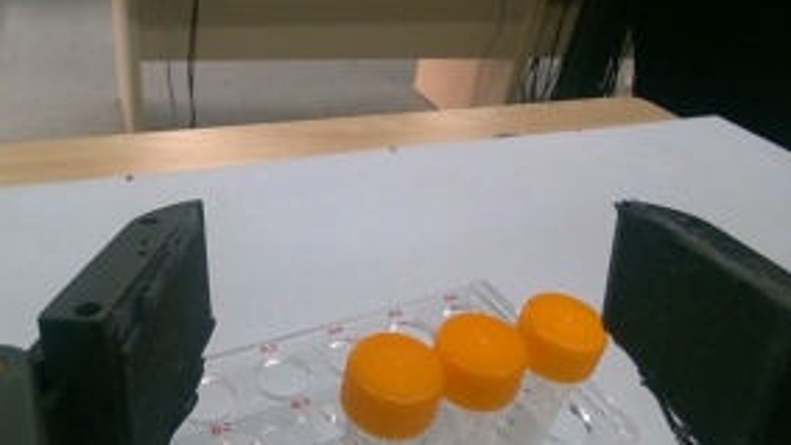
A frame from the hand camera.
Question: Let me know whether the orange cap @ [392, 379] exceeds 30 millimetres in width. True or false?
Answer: False

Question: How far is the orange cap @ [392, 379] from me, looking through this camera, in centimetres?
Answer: 12.3

